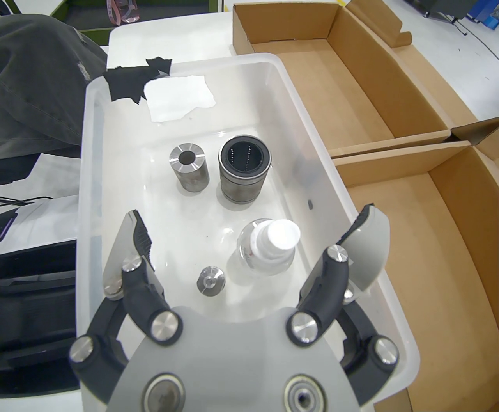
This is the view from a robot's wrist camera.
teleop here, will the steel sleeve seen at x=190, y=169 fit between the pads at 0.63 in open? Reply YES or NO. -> NO
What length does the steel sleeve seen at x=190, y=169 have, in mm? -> 59 mm
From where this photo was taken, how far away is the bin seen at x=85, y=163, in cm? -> 14.2 cm
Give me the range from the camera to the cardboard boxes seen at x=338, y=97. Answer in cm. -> 31.2 cm
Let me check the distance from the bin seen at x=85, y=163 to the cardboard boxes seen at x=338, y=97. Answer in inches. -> 14.4 in
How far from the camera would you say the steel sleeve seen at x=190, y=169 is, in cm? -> 19.5 cm
